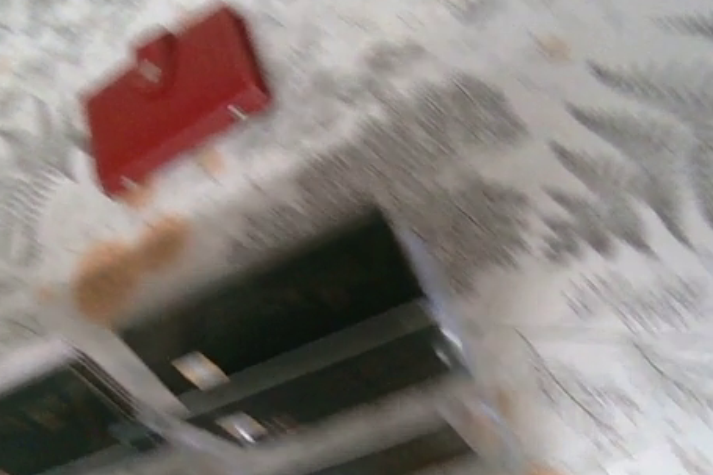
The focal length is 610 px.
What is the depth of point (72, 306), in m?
0.346
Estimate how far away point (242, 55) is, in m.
0.316
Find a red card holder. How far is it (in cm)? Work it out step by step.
Location: (195, 80)
Edges: (91, 143), (252, 47)
Apparent size = √((252 - 91)² + (143 - 47)²) = 187 px
Real size ≈ 10.5 cm
Distance = focal length · real size / apparent size = 610 · 10.5 / 187 = 34.3 cm
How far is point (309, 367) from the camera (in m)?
0.184
